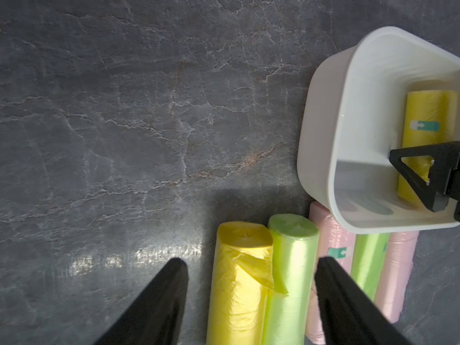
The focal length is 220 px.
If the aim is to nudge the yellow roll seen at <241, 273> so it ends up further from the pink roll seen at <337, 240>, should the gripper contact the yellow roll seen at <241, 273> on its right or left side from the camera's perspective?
right
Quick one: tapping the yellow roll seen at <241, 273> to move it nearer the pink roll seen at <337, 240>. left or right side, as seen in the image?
left
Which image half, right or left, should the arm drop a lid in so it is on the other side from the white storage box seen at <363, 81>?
left
